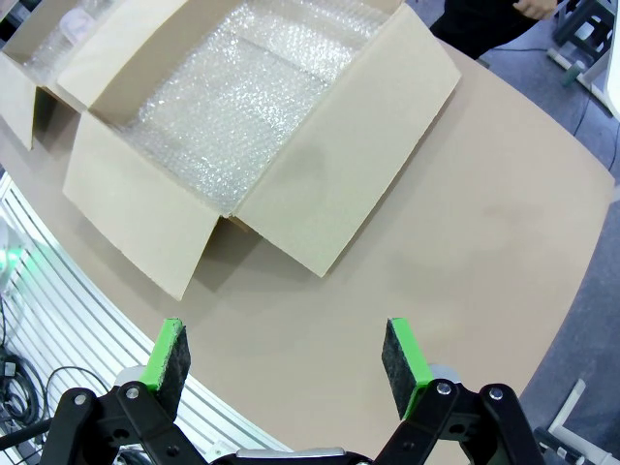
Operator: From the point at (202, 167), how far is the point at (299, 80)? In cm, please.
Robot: 17.8
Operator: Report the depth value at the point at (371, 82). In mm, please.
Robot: 361
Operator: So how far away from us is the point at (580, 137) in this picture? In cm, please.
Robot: 124.6
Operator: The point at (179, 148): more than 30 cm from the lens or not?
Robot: Yes.
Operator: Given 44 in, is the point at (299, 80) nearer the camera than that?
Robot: Yes.
